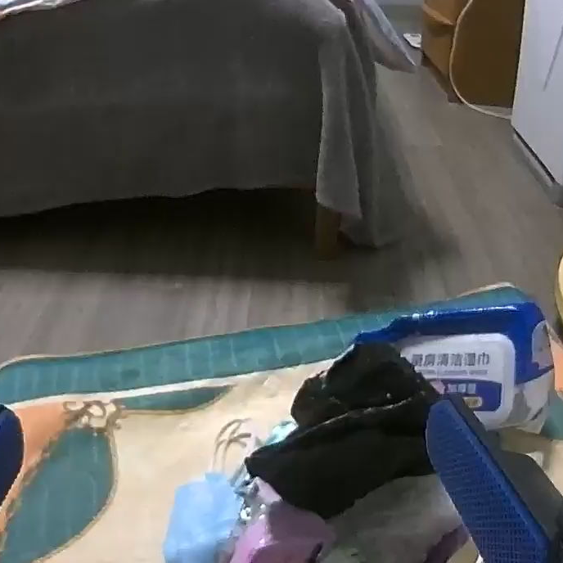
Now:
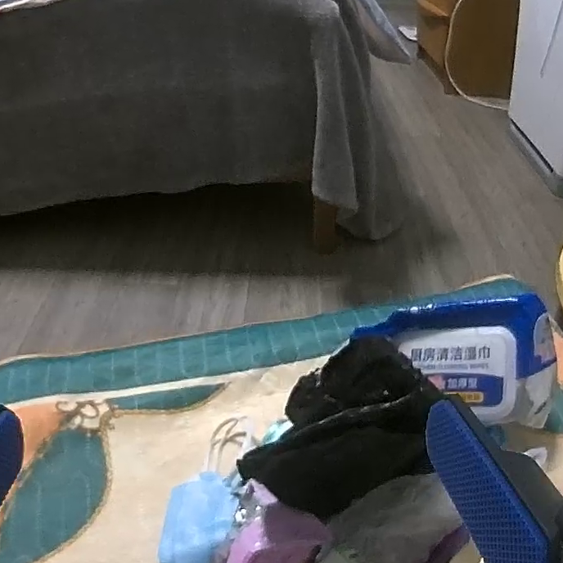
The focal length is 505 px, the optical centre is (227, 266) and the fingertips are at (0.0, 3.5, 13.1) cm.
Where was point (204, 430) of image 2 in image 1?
[209, 431]
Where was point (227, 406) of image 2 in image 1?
[231, 408]
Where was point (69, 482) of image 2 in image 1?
[75, 481]
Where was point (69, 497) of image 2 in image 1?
[75, 496]
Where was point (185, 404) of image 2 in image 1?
[191, 405]
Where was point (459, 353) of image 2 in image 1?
[459, 359]
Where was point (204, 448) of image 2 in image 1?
[208, 449]
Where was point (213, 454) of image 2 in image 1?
[218, 455]
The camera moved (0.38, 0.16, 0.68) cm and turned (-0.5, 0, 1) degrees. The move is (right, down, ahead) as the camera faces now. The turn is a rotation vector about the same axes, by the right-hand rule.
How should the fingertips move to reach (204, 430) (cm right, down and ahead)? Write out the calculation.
Same point in image 1: (209, 431)
Lens distortion: small
With the camera's turn undone = (209, 431) rotated by (0.5, 0, -1) degrees = (212, 426)
Disparity in x = 212 - 204 = 8 px, too small to triangulate
Depth ~ 36.0 cm
Right of the camera ~ -1.6 cm
Down from the camera ~ 12.1 cm
Offset = (right, down, depth) - fingertips = (-1.6, 12.1, 36.0) - (0.0, 3.5, 13.1) = (-1.6, 8.6, 22.9) cm
Is that point where the fingertips would close? no
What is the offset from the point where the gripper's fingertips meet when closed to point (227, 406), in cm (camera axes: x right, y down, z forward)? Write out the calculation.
Same point in image 1: (231, 408)
Lens distortion: small
With the camera's turn undone = (231, 408) rotated by (0.5, 0, -1) degrees = (233, 403)
Disparity in x = 233 - 227 = 6 px, too small to triangulate
Depth ~ 37.3 cm
Right of the camera ~ 0.0 cm
Down from the camera ~ 10.6 cm
Offset = (right, down, depth) - fingertips = (0.0, 10.6, 37.3) - (0.0, 3.5, 13.1) = (0.0, 7.1, 24.2) cm
Is that point where the fingertips would close? no
